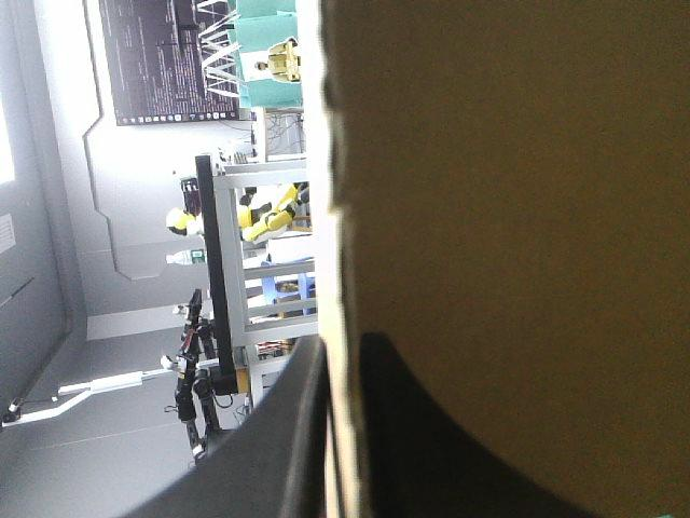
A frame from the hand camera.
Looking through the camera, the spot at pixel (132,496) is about 3.3 m away.
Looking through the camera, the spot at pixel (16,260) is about 4.6 m away.
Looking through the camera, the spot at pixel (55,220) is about 5.3 m away.
